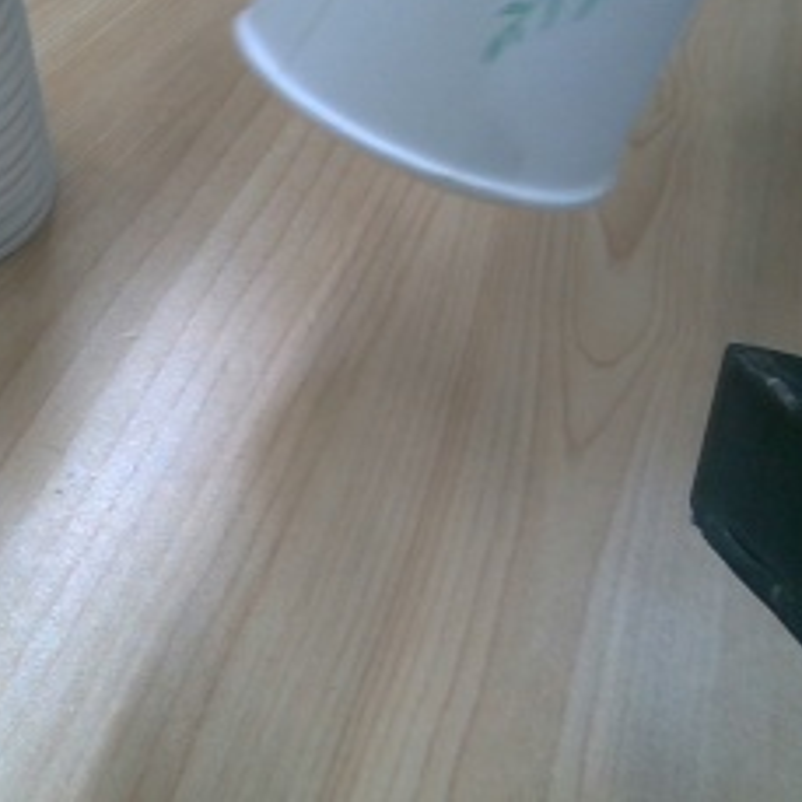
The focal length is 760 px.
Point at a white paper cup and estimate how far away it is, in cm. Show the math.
Position in the image: (478, 68)
Opposite edges: (271, 84), (653, 84)
Span in the image = 653 - 271 = 382 px
Actual span ≈ 5.9 cm
Distance = focal length * actual span / span in the image = 760 * 5.9 / 382 = 11.7 cm
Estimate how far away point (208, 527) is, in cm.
16.5
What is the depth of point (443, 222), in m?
0.225
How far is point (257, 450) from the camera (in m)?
0.177
